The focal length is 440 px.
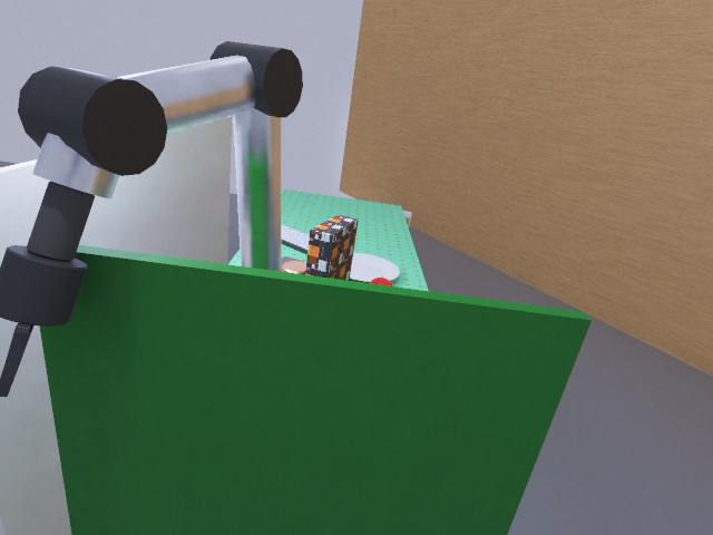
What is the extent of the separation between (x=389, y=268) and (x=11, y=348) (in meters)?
1.108

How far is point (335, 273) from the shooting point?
1050 mm

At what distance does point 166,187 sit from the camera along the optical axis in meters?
1.483

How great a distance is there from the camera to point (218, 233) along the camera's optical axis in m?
2.188

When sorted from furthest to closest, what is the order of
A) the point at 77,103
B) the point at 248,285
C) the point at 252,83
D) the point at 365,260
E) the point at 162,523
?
1. the point at 365,260
2. the point at 162,523
3. the point at 252,83
4. the point at 248,285
5. the point at 77,103

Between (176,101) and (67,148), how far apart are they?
0.408 ft

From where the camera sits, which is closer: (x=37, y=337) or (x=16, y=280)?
(x=16, y=280)

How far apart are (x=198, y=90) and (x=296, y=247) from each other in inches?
39.38

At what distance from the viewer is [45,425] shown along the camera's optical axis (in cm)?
99.4

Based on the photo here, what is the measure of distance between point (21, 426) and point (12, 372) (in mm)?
646

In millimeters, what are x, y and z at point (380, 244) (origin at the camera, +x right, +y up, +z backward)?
(91, 87, -1681)

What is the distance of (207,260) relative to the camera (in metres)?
2.062

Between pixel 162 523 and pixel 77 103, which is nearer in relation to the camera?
pixel 77 103

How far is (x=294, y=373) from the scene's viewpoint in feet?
1.765

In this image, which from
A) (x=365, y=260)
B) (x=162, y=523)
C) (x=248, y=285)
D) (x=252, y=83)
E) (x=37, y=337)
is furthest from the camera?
(x=365, y=260)

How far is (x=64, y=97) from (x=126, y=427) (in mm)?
402

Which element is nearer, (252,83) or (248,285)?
(248,285)

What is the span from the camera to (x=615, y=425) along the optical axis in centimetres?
237.2

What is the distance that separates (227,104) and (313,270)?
0.509 m

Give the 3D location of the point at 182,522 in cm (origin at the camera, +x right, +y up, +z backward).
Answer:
(-25.2, -36.8, -63.9)

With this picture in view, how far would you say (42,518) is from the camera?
1033 mm

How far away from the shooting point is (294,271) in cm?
107.3

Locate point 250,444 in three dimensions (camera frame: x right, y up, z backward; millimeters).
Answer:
(-140, -232, -581)
